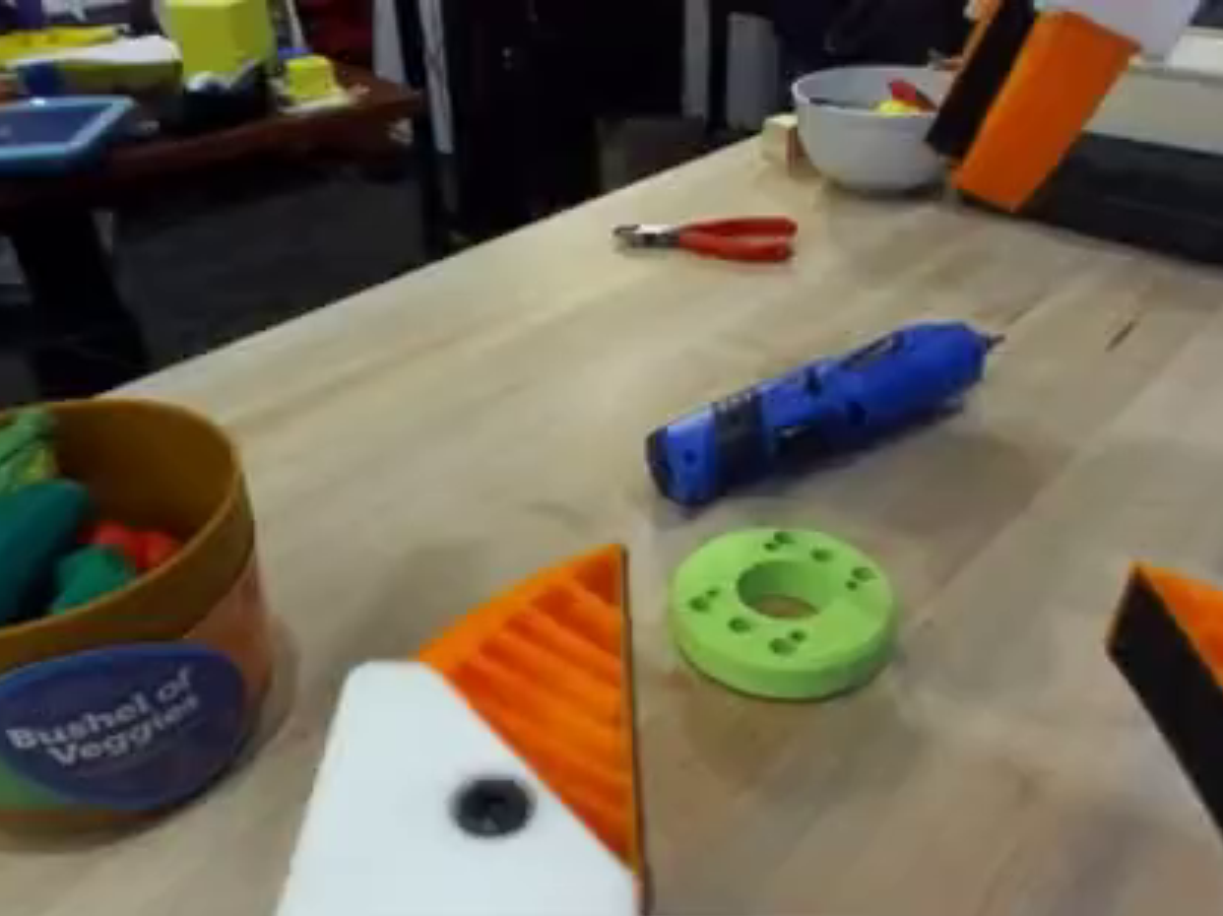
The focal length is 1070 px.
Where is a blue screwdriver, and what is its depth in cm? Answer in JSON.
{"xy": [825, 415], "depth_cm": 52.4}
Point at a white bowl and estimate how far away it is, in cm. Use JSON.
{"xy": [887, 131], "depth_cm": 80.7}
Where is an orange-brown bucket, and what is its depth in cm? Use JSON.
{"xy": [25, 639], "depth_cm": 30.1}
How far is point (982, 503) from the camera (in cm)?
51.2
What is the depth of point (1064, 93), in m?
0.274
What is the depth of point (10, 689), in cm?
30.9
